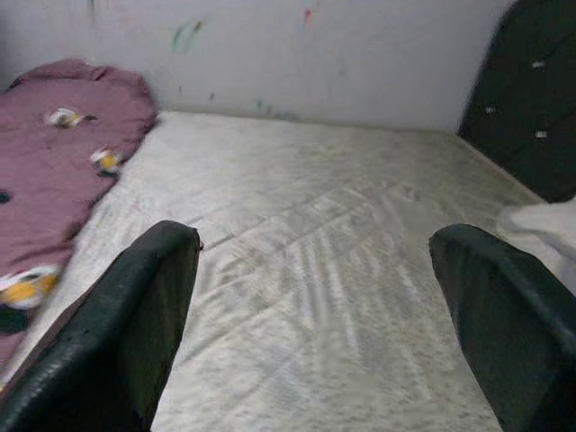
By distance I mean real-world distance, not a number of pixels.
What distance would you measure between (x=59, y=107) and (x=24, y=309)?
2.711 ft

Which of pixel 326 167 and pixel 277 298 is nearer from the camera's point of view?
pixel 277 298

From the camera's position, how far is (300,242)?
0.795 meters

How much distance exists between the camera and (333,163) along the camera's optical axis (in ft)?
3.839

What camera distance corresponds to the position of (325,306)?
643 millimetres

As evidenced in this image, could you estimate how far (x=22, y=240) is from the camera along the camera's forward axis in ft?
2.187

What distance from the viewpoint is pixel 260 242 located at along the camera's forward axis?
0.780 metres

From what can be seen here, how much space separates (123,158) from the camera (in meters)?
1.013

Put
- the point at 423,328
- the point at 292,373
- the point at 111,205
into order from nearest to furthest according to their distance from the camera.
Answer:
1. the point at 292,373
2. the point at 423,328
3. the point at 111,205

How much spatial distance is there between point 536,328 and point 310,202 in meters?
0.875

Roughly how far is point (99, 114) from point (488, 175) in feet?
4.204

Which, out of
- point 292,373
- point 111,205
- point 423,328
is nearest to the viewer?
point 292,373

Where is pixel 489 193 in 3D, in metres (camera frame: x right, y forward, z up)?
(0.610, 1.108, 0.062)

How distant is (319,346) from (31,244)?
0.536 m

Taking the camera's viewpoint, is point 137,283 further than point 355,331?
No

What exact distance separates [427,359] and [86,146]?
95.9 centimetres

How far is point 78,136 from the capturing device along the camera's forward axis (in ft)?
3.459

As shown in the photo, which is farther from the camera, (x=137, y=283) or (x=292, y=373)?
(x=292, y=373)

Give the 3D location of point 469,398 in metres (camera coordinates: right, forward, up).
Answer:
(0.260, 0.524, -0.263)

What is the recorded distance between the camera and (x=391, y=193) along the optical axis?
103.2 centimetres

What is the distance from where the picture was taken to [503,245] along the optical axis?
8.1 cm

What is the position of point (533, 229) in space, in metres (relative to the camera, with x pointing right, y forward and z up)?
(0.525, 0.782, -0.033)
